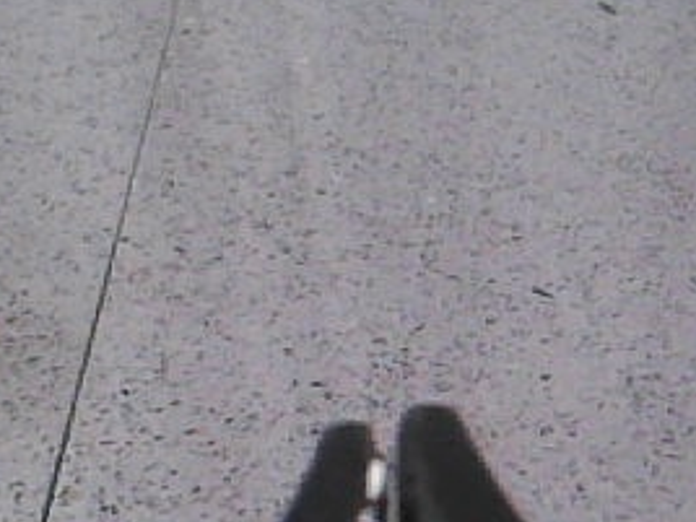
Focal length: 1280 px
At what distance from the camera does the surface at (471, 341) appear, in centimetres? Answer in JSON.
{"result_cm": 34.8}
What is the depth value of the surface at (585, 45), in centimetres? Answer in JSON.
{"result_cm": 47.1}
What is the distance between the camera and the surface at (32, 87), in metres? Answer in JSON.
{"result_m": 0.448}
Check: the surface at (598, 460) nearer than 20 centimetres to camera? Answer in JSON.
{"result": false}
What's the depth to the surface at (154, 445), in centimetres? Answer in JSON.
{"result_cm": 32.0}
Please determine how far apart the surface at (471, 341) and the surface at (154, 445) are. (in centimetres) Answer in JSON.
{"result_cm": 8.8}
